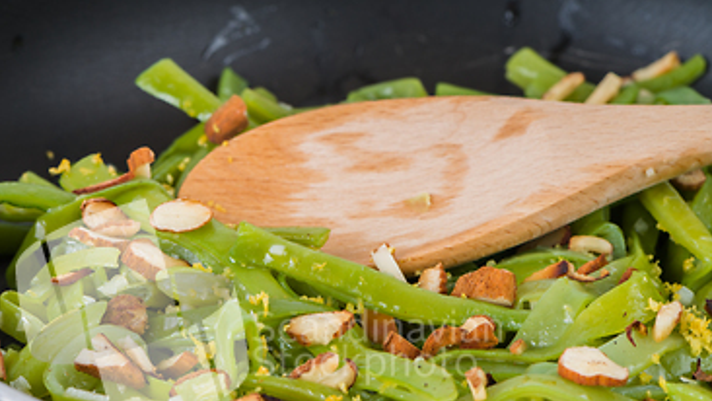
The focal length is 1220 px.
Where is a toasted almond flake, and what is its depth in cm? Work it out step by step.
Position in the image: (590, 366)
Opposite edges: (557, 361), (627, 376)
Size in pixels = √((627 − 557)² + (376 − 361)²) = 72 px
Physical size ≈ 1.6 cm
Distance = focal length × physical size ÷ size in pixels = 1220 × 1.6 ÷ 72 = 27.1 cm
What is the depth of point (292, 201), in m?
0.350
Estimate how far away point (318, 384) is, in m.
0.286
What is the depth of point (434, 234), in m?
0.334
